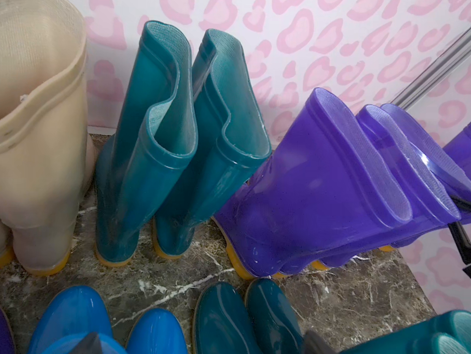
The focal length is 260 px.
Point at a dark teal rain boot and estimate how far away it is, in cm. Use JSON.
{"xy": [146, 155], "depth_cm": 17.8}
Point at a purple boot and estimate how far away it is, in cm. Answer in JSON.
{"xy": [323, 196], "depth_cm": 28.3}
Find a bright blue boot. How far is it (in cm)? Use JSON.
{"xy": [156, 344], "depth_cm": 30.7}
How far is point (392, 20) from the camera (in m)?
0.499
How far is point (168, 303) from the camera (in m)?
0.385
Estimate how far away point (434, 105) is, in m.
0.635
